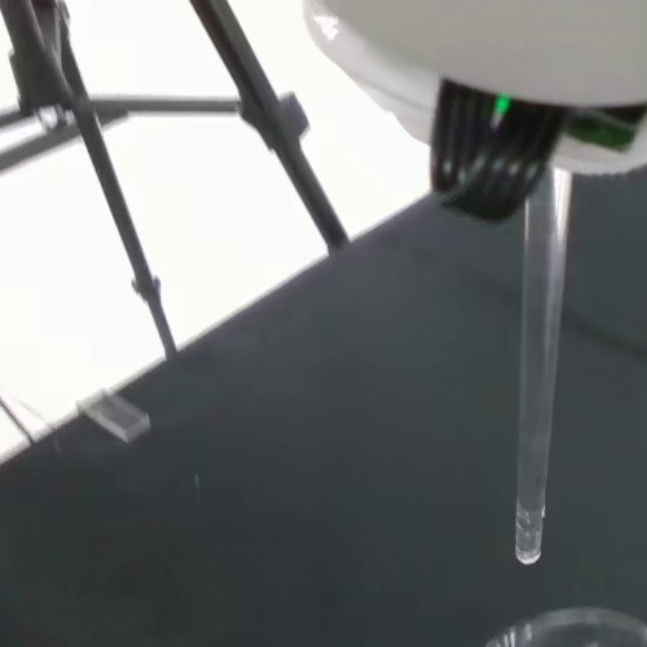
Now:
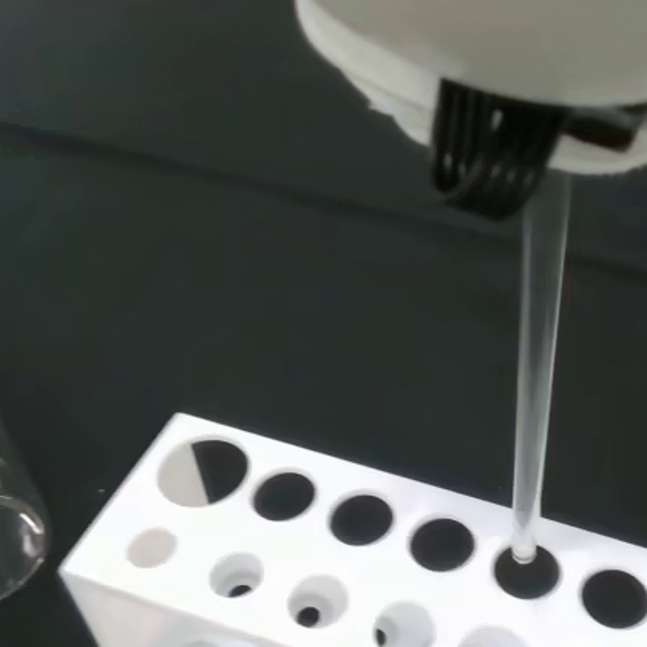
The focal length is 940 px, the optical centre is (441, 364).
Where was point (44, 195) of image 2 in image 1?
[596, 399]
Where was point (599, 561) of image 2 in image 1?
out of view
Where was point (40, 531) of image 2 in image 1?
out of view
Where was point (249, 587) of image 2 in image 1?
out of view
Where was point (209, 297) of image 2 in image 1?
out of view
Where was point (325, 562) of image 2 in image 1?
out of view
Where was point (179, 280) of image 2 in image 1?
out of view
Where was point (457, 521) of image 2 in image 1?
out of view
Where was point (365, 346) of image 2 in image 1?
out of view
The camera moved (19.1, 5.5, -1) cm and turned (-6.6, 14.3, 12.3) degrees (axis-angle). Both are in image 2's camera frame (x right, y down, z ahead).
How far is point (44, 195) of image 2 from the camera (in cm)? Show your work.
In image 1: (596, 399)
Lens distortion: small
Corrected for the turn = (596, 399) rotated by (6.6, -14.3, -12.3) degrees = (354, 282)
Parallax in x = 354 − 44 = 310 px
Pixels from centre = 354 − 441 = -87 px
Depth = (focal length × move right − pixels from centre × move ahead) / parallax = (940 × 19.1 − (-87) × (-1)) / 310 = (17954 − 87) / 310 = 17867 / 310 = 57.6 cm
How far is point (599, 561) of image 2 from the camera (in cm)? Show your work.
In image 1: out of view, so can't triangulate
Depth by eye ≈ 30.6 cm
